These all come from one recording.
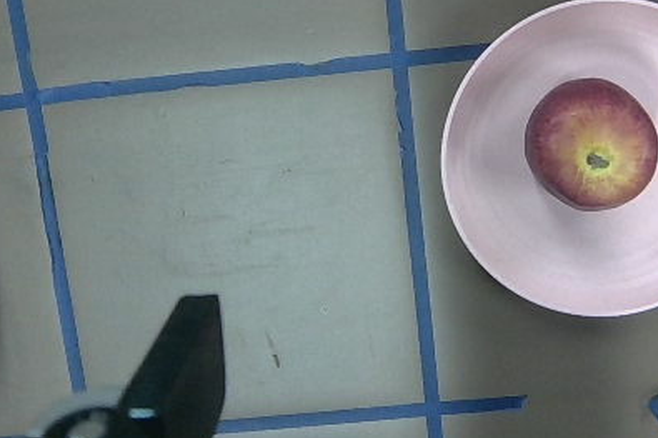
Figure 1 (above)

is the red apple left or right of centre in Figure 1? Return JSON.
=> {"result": "right"}
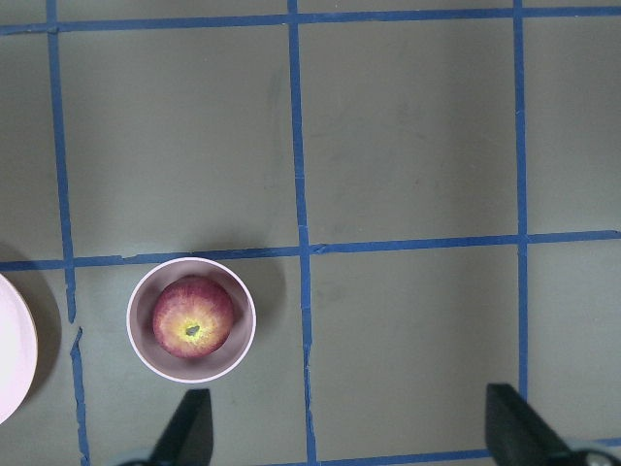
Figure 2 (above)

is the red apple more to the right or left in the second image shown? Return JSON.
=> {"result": "left"}
